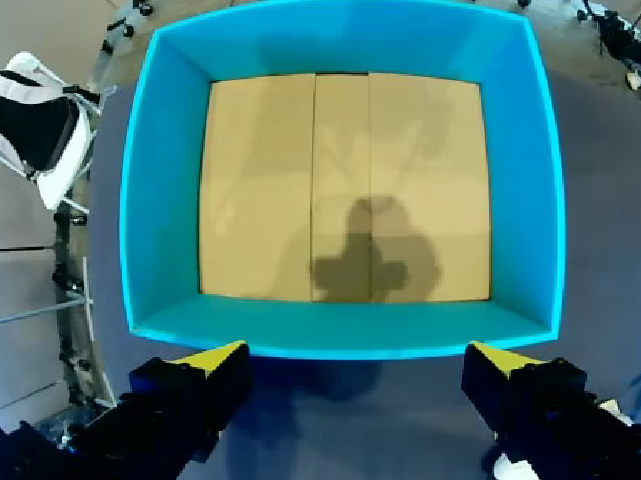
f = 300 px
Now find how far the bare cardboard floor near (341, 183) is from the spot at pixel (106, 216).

~363 millimetres

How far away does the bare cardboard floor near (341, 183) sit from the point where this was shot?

~337 millimetres

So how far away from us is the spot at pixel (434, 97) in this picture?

~320 millimetres

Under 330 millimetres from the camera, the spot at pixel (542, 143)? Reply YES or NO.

YES

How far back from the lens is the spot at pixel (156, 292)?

~268 millimetres

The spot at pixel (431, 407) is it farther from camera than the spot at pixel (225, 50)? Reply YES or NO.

YES

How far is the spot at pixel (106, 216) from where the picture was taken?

~384 millimetres

